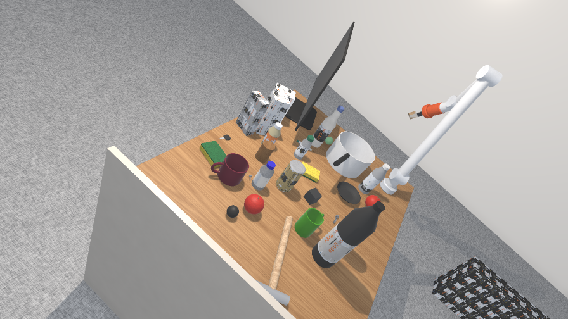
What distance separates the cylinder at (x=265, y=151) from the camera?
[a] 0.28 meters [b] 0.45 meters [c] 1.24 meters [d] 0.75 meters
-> [c] 1.24 meters
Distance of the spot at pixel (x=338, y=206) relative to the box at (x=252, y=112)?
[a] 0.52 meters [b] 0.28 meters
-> [a] 0.52 meters
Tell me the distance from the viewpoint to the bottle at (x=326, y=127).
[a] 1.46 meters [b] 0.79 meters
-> [a] 1.46 meters
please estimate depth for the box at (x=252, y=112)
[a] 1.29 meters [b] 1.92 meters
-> [a] 1.29 meters
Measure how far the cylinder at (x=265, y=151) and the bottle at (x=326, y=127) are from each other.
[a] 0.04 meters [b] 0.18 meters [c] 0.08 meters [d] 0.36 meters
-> [d] 0.36 meters
